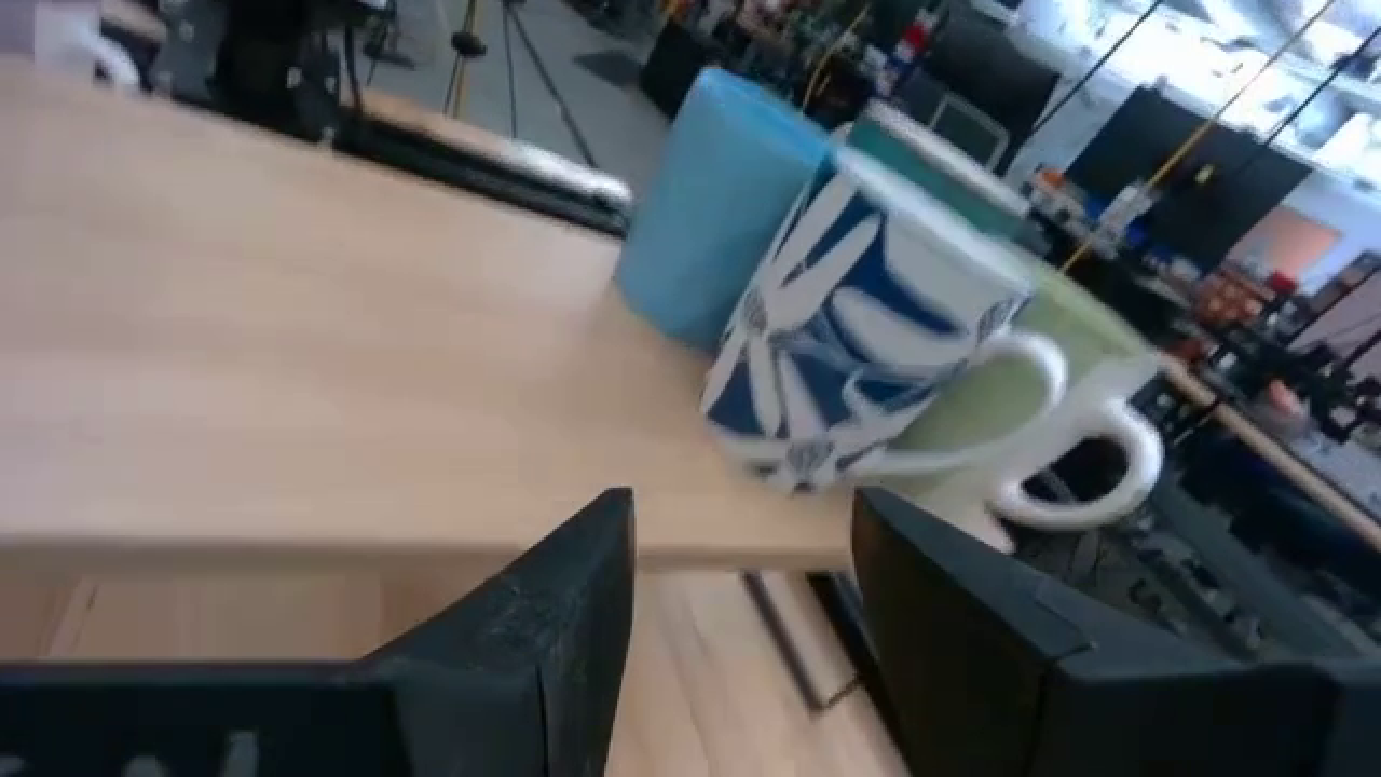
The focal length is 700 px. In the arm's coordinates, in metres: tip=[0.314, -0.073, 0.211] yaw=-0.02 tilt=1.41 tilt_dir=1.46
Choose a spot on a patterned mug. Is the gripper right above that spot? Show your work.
Patterned mug: pixel (874, 324)
Going straight down, the gripper lands at: (552, 768)
Offset right in the picture ~ 0.054 m
Offset up in the picture ~ 0.113 m
Picture right, in the arm's axes = (cos(yaw), sin(yaw)) = (cos(-0.02), sin(-0.02)) = (1.000, -0.020)
Picture up, in the arm's axes = (-sin(yaw), cos(yaw)) = (0.020, 1.000)
Move = offset right * picture right + offset up * picture up = 0.054 * (1.000, -0.020) + 0.113 * (0.020, 1.000) = (0.056, 0.112) m
New position = tip + move = (0.314, -0.073) + (0.056, 0.112) = (0.370, 0.039) m
Distance to move = sqrt(0.056**2 + 0.112**2) = 0.125 m
Lined up (within 0.02 m)? 0.125 >= 0.02, so no
